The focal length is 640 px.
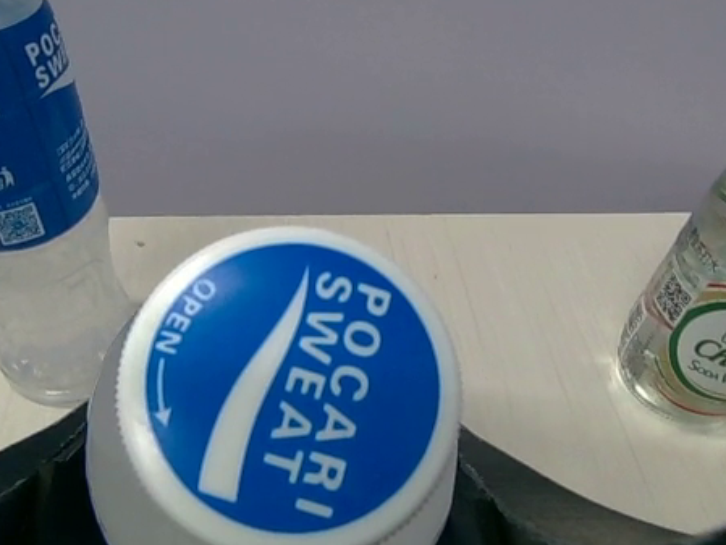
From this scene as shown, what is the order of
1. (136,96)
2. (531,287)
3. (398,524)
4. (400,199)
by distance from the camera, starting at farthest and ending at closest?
(400,199) > (136,96) > (531,287) > (398,524)

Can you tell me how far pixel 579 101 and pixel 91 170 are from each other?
284 millimetres

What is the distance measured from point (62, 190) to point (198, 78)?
200 mm

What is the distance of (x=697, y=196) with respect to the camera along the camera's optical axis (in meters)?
0.435

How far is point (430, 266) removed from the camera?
1.176ft

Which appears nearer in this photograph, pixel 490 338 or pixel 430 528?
pixel 430 528

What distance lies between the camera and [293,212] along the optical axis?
0.446 meters

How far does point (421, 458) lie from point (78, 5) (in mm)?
360

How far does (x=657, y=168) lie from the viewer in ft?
1.383

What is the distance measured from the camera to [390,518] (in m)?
0.069

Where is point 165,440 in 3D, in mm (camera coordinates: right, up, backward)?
(-22, -19, -68)

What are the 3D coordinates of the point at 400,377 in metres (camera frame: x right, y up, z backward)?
(0.004, -0.013, -0.078)

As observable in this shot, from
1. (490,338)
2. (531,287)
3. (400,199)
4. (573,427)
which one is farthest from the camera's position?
(400,199)

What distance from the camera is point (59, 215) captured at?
201mm

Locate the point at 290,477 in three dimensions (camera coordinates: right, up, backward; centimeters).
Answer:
(-0.8, -2.3, -6.9)

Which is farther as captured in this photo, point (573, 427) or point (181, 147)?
point (181, 147)

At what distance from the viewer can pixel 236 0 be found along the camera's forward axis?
1.138 feet

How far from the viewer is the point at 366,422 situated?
0.074 m

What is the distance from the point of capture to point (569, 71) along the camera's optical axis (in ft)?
1.225

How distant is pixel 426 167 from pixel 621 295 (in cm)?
14.1

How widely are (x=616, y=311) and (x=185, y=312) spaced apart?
1.021 feet

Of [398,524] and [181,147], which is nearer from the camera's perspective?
[398,524]
